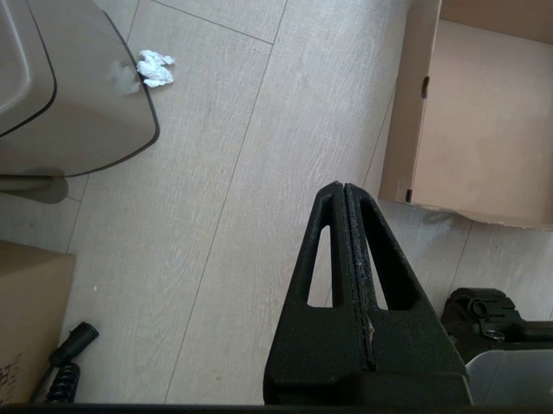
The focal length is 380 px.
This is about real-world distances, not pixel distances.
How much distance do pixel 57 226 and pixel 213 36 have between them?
0.390 metres

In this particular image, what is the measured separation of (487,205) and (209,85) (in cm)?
52.0

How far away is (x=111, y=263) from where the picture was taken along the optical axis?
632 millimetres

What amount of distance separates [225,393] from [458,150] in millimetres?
586

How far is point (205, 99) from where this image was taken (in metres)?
0.616

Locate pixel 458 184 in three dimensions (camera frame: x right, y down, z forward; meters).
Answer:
(0.321, -0.040, 0.636)

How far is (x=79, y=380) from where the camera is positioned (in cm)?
64.6

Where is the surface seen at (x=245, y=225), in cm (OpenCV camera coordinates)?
(-5.1, 3.0, 63.6)

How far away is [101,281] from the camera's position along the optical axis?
2.082ft

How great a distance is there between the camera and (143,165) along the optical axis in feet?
2.035

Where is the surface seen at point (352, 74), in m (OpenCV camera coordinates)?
(0.128, -0.223, 0.622)

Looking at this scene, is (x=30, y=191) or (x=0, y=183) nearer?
(x=0, y=183)

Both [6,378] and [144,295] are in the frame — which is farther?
[144,295]

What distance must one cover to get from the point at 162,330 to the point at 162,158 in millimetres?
286

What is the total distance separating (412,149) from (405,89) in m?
0.118

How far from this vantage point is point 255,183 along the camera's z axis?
0.631 metres

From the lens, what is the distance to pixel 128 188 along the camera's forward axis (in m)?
0.623

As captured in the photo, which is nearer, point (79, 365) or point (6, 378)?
point (6, 378)

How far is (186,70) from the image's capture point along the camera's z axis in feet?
2.003

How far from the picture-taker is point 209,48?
2.000 ft

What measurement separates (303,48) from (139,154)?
0.317 m
